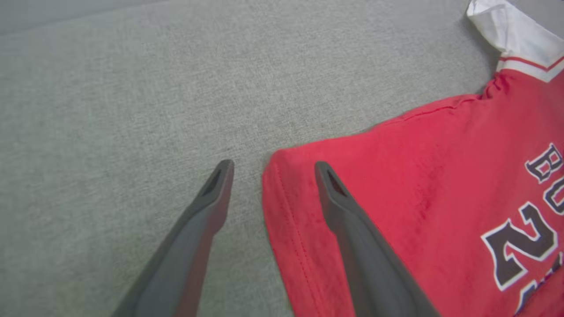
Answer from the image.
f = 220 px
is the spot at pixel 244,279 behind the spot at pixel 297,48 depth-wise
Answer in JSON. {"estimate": false}
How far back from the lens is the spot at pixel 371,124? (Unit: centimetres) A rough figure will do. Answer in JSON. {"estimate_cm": 16}
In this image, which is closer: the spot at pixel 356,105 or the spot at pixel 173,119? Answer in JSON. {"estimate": "spot at pixel 173,119"}
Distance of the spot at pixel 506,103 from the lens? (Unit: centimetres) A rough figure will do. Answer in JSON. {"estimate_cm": 19}
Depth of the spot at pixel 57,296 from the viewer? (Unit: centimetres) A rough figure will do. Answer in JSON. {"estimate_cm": 10}
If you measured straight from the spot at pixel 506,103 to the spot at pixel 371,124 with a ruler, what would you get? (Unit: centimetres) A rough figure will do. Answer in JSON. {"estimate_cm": 15}
